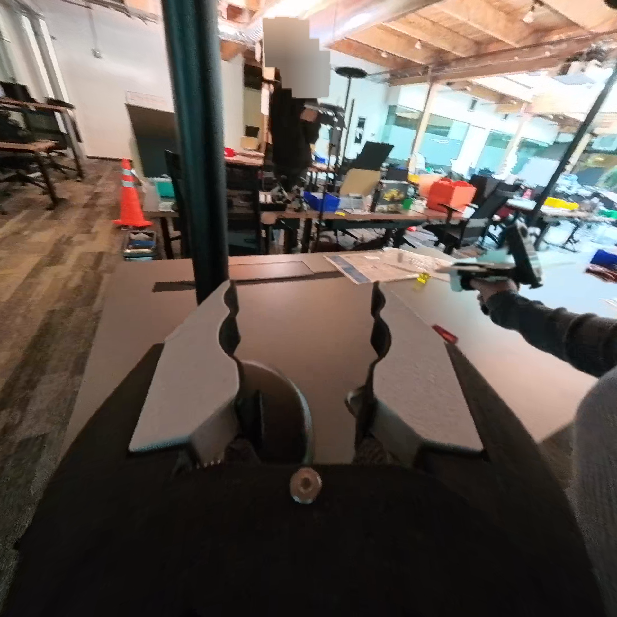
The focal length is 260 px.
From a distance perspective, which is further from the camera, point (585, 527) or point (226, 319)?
point (585, 527)

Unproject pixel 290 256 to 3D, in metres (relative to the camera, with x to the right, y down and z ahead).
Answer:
(-0.061, -0.176, 0.886)

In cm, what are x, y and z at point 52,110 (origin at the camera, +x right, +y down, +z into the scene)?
(-383.4, -297.6, 388.2)

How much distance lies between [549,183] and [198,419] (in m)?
2.167

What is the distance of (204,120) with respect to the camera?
15.6cm

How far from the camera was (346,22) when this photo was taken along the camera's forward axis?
3.694 metres

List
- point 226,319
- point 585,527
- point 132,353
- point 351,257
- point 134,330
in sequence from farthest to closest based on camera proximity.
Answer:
point 351,257
point 134,330
point 132,353
point 585,527
point 226,319

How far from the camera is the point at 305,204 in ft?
6.740

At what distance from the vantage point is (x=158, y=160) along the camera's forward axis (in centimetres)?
158.6

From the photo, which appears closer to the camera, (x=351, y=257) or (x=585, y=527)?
(x=585, y=527)

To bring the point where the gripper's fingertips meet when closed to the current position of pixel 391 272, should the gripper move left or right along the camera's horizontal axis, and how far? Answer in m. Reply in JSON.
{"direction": "right", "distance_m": 0.284}

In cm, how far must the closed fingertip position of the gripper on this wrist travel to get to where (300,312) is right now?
46.5

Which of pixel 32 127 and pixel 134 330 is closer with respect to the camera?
pixel 134 330

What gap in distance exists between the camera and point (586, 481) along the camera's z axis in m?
0.216

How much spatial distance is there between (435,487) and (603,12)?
7.532 metres

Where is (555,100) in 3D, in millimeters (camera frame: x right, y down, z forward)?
(4654, -3921, 4878)

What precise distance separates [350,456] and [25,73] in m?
8.348

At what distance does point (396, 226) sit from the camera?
99.87 inches

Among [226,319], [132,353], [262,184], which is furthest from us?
[262,184]

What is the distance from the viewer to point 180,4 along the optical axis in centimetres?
12.8

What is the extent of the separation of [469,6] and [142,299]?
6.904m

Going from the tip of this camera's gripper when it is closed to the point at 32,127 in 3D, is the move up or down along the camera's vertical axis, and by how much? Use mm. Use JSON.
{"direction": "up", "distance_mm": 2773}

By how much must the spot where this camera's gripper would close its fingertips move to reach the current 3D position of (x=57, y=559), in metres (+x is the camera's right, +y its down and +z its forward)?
(-0.043, 0.058, -0.108)

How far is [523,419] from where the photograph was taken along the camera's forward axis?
437mm

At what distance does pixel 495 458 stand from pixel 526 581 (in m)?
0.022

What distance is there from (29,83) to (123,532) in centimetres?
838.8

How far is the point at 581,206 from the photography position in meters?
3.988
